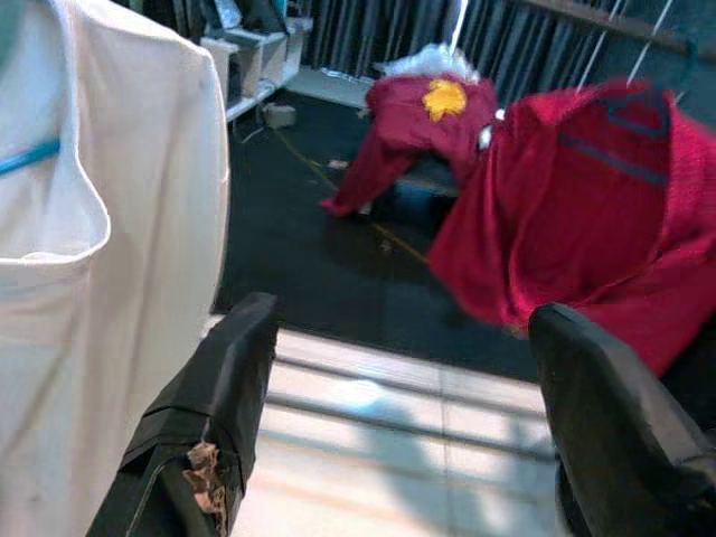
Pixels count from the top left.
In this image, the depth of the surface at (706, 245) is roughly 523 mm.
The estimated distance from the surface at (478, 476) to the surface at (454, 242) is 587 mm.
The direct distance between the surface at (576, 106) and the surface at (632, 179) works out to 119 mm.
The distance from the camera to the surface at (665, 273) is 553 mm.
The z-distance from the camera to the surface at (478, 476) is 1035 mm.
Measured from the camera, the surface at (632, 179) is 582 mm away.
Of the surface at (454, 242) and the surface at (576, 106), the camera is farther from the surface at (454, 242).
